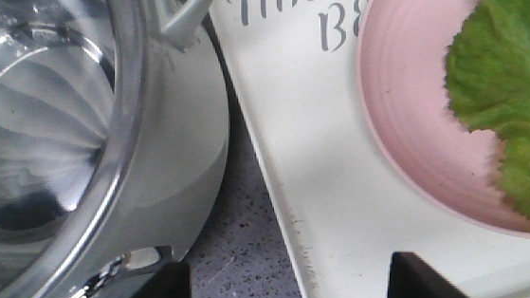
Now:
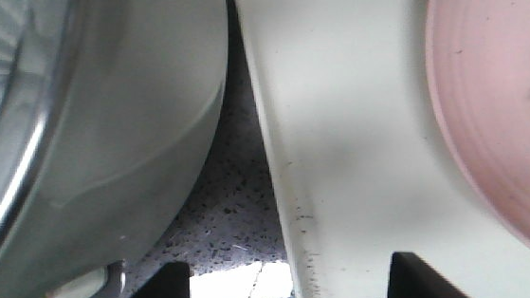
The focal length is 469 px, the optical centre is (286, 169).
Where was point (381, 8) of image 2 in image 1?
[331, 70]
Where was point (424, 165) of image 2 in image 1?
[377, 172]
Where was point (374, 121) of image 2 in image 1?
[338, 147]
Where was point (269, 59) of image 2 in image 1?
[258, 114]
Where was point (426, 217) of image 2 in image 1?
[384, 209]
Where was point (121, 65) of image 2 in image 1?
[165, 117]
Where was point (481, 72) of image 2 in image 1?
[406, 103]
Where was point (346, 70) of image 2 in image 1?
[313, 115]
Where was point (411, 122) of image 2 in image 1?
[364, 144]
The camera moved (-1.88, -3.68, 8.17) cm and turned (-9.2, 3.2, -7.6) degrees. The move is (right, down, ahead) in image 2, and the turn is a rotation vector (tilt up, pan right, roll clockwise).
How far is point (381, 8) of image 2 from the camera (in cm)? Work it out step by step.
In image 1: (331, 70)
Lens distortion: small
With the camera's turn undone = (331, 70) rotated by (9.2, -3.2, 7.6) degrees = (325, -6)
Parallax in x = 325 − 381 = -56 px
Pixels from centre = 325 − 286 = 39 px
Depth = (focal length × move right − pixels from centre × move ahead) / parallax = (469 × (-1.88) − 39 × 8.17) / (-56) = (-881.72 − 318.63) / (-56) = -1200.35 / (-56) = 21.4 cm
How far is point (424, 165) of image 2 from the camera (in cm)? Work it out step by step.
In image 1: (377, 172)
Lens distortion: small
With the camera's turn undone = (377, 172) rotated by (9.2, -3.2, 7.6) degrees = (355, 107)
Parallax in x = 355 − 424 = -69 px
Pixels from centre = 355 − 286 = 69 px
Depth = (focal length × move right − pixels from centre × move ahead) / parallax = (469 × (-1.88) − 69 × 8.17) / (-69) = (-881.72 − 563.73) / (-69) = -1445.45 / (-69) = 20.9 cm
